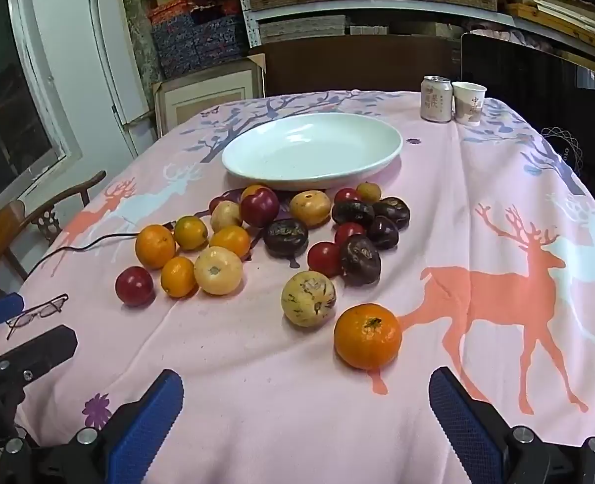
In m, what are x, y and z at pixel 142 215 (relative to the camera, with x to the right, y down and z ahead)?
(-0.229, -0.046, 0.412)

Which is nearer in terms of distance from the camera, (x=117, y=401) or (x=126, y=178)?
(x=117, y=401)

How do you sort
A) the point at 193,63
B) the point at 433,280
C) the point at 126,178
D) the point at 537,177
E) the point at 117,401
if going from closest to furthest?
the point at 117,401
the point at 433,280
the point at 537,177
the point at 126,178
the point at 193,63

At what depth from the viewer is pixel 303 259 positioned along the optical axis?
0.956 feet

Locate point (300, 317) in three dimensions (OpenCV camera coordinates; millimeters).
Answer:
(2, 54, 214)

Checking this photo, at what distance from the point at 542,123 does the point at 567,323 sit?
1.273 meters

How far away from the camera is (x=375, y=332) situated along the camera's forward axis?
0.178m

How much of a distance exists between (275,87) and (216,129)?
0.801 meters

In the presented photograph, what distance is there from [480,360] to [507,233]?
0.516ft

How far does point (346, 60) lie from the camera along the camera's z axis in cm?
116.6

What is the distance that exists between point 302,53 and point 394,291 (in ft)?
4.324

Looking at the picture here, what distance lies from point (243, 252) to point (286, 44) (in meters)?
1.288

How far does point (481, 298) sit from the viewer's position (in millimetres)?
219

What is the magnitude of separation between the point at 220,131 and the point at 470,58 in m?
1.258

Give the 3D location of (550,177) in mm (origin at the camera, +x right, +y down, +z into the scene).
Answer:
(376, -115, 335)

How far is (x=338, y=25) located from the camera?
1.120 meters

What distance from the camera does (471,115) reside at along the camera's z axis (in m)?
0.507

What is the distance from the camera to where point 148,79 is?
1415 mm

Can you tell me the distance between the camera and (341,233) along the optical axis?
0.922 feet

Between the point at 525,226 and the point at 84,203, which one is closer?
the point at 525,226

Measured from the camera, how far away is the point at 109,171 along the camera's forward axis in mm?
1318

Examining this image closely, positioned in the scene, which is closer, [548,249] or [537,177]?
[548,249]

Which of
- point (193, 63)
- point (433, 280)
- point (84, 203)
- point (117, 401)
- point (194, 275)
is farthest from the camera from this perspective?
point (193, 63)
